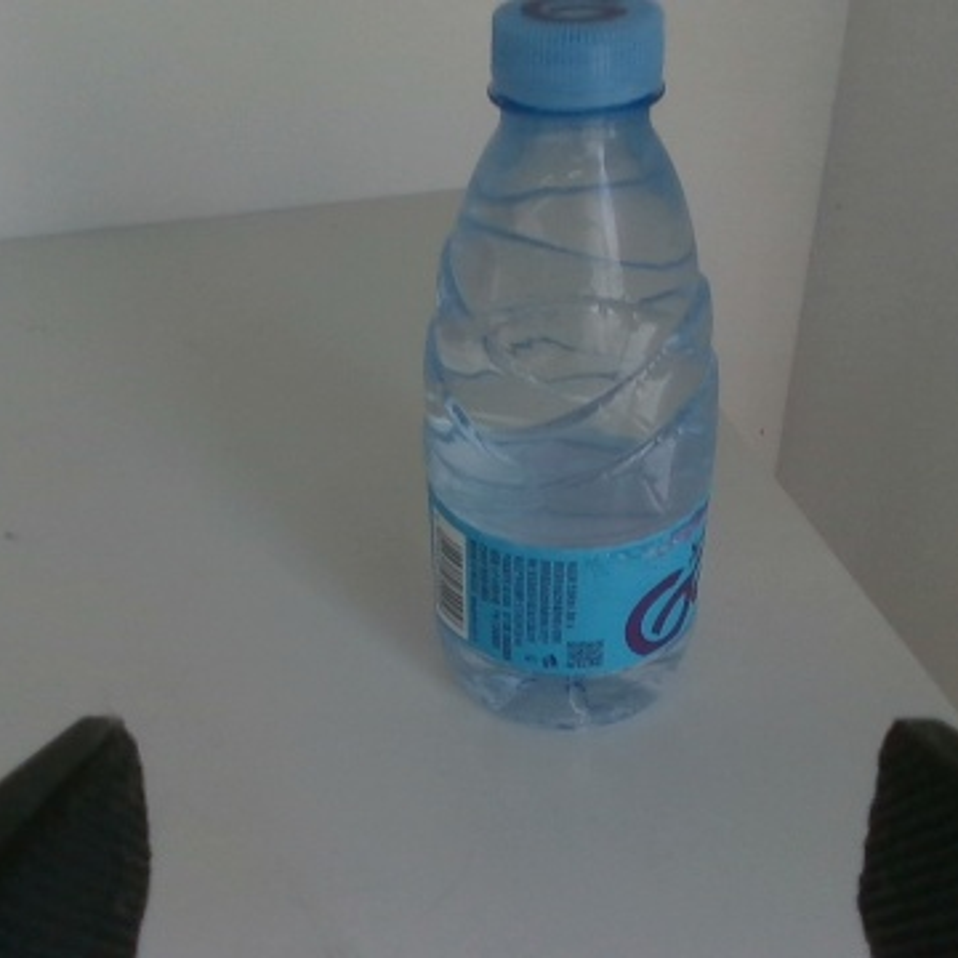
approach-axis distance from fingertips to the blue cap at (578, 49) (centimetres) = 12.2
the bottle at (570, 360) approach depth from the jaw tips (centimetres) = 12.9
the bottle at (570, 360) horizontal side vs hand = right
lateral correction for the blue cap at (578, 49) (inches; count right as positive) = +0.6
